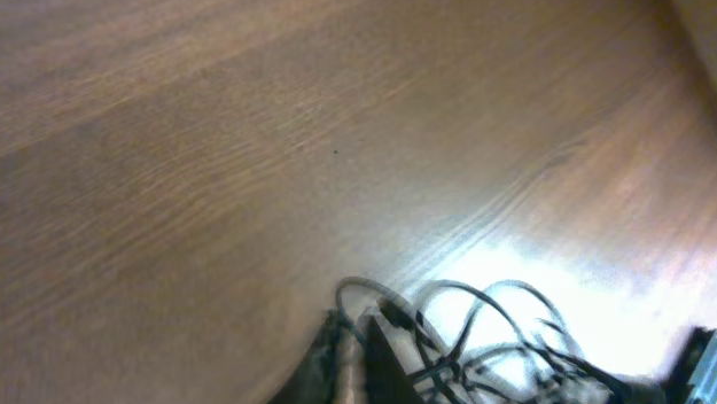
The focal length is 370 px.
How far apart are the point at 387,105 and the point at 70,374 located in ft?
1.063

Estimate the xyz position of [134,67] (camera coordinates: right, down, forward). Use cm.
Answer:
(-17.0, -10.2, 28.0)

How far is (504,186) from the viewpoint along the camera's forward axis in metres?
0.412

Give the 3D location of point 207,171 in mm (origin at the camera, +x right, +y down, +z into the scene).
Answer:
(-118, -24, 290)

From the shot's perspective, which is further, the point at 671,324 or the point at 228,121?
the point at 671,324

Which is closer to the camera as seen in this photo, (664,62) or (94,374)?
(94,374)

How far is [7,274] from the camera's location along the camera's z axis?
0.234 metres

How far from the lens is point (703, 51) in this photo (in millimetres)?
617

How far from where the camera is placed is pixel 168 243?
272mm

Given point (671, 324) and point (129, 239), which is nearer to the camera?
point (129, 239)

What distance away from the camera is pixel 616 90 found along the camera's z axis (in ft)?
1.716

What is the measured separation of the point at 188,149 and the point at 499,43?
1.213 ft

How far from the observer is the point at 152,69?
0.285 metres

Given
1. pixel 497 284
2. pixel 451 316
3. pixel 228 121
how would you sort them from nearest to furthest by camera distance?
pixel 228 121 → pixel 451 316 → pixel 497 284

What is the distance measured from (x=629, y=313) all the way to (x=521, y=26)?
38.6 cm

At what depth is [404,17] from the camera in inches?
15.37

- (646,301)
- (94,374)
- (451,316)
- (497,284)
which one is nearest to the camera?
(94,374)

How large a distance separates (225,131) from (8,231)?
6.03 inches

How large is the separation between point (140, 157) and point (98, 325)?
0.119m

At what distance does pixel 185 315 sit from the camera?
0.886 feet

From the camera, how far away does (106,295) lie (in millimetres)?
253

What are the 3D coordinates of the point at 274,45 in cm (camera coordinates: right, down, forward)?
(-7.4, -13.8, 32.8)

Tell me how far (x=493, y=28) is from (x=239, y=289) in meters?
0.406
